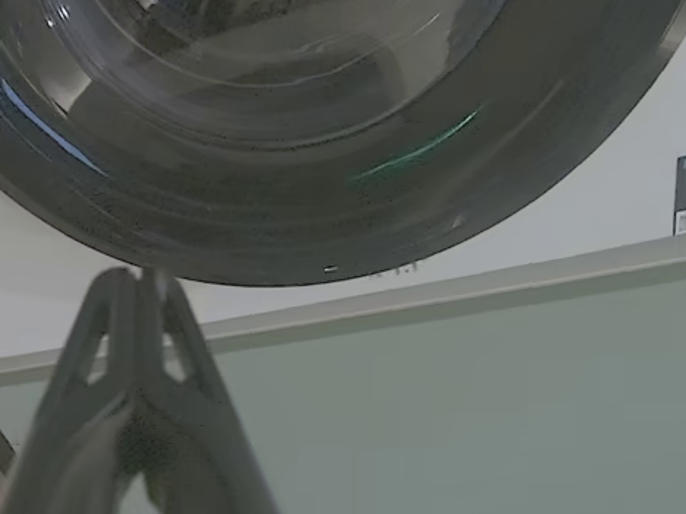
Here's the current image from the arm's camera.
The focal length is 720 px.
Find the depth of the door at (x=625, y=64). Roughly is fine. 45 cm
Would the surface at (x=547, y=19) be farther from the viewpoint than the surface at (x=568, y=473)? True or false? false
Calculate the distance from the surface at (x=547, y=19) to the door at (x=625, y=64). Roughly is fine. 5 cm
Does the surface at (x=588, y=253) or the surface at (x=326, y=53) sit farther from the camera? the surface at (x=588, y=253)
in the picture how much farther away the surface at (x=46, y=351) is than the surface at (x=357, y=6)
Roughly is fine. 20 cm
Compute the depth of the surface at (x=615, y=164) in camera coordinates. Roughly is fine. 53 cm
In three-dimensional space, how far apart are the surface at (x=568, y=473) and the surface at (x=615, y=164)? Roughly is fine. 33 cm
